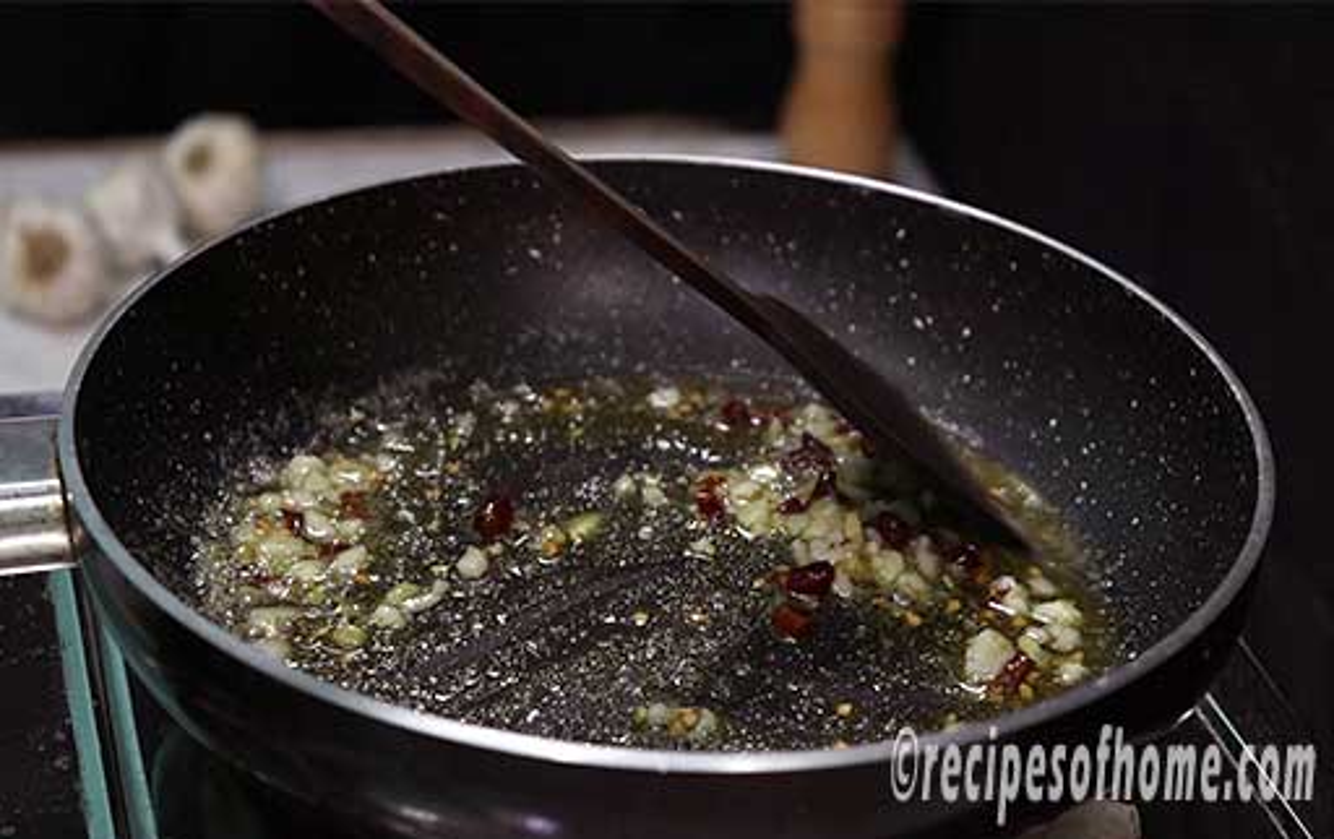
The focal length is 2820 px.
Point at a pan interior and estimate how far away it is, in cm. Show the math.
Location: (629, 319)
Endpoints: (128, 319), (1223, 381)
Apparent span = √((1223 − 128)² + (381 − 319)²) = 1097 px
Physical span ≈ 27.6 cm
Distance from the camera = focal length × physical span / apparent span = 2820 × 27.6 / 1097 = 70.9 cm
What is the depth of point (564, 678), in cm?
62.4
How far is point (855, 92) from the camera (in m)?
1.111
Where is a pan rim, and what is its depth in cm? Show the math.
Location: (683, 759)
Endpoints: (89, 530), (1267, 530)
Apparent span = 1267 − 89 = 1178 px
Physical span ≈ 22.6 cm
Distance from the camera = focal length × physical span / apparent span = 2820 × 22.6 / 1178 = 54.1 cm
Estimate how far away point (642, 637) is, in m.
0.636
